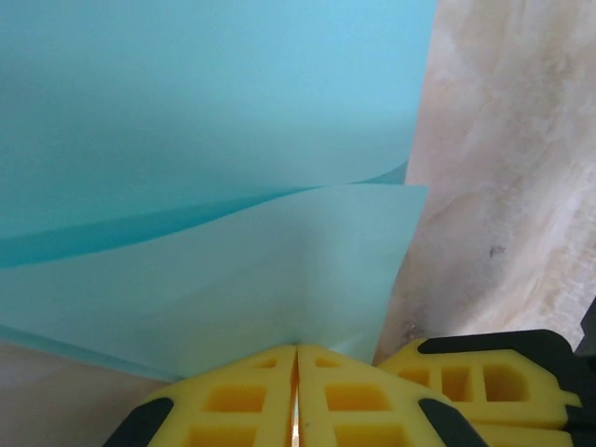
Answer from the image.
How far off is the spot at pixel (263, 236) from the spot at pixel (192, 195), in m? Number only.

0.017

what is distance of the spot at pixel (263, 236) to the camera
Report lengths in m. Number only.

0.073

Quick one: depth of the spot at pixel (247, 386), in m? Number only.

0.070

